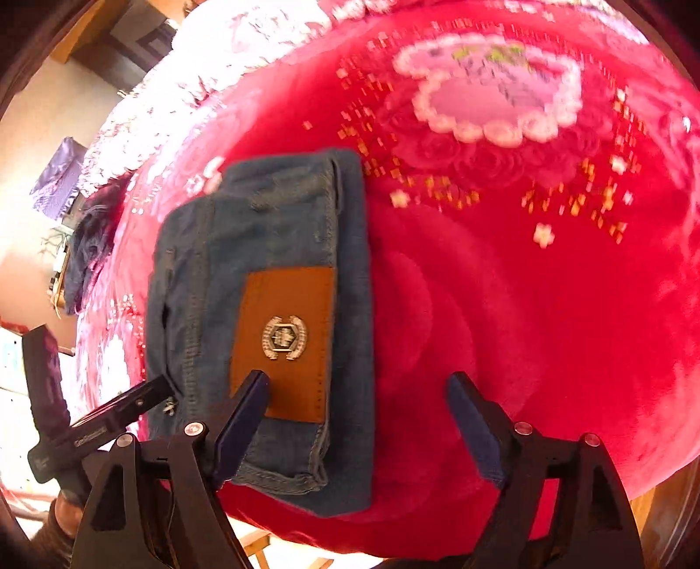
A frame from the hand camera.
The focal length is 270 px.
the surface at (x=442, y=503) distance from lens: 10.9 centimetres.
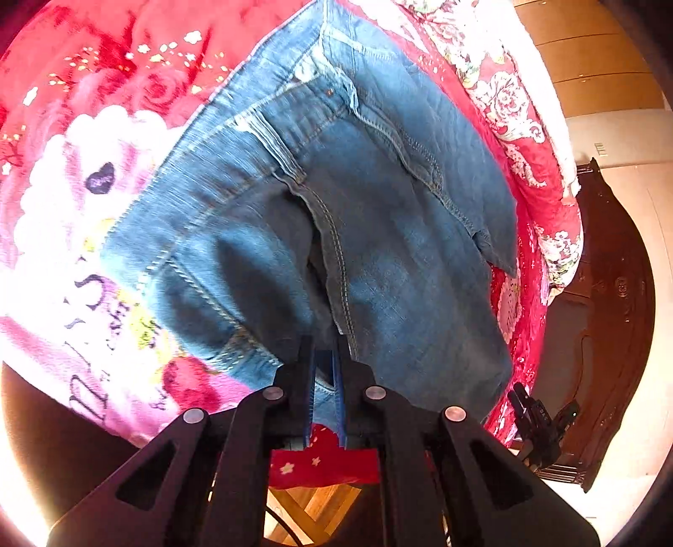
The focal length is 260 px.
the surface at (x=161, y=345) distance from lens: 11.1 centimetres.
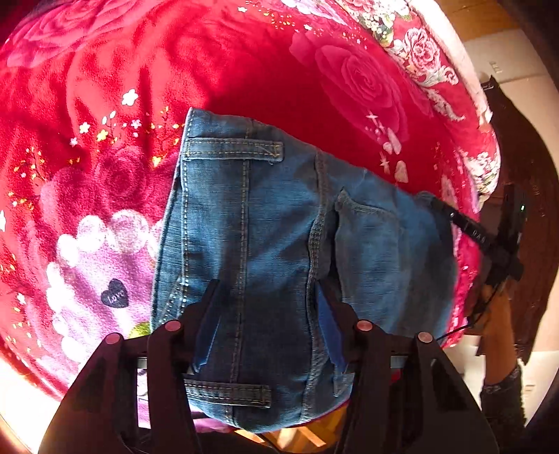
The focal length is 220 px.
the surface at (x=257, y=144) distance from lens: 12.2 centimetres.
